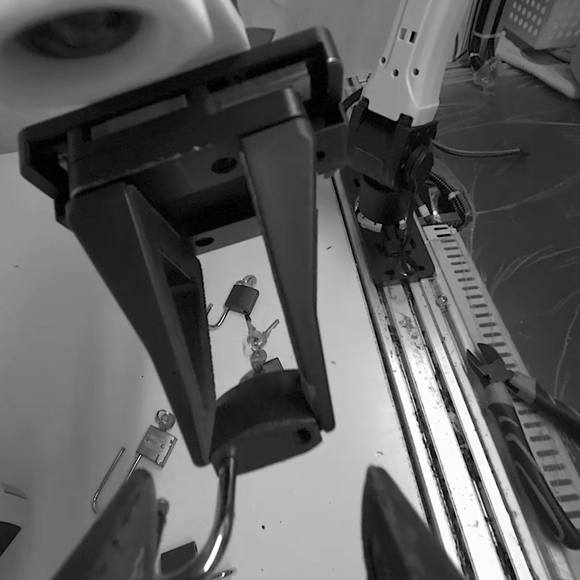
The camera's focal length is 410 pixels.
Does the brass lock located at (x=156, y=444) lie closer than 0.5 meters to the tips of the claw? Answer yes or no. Yes.
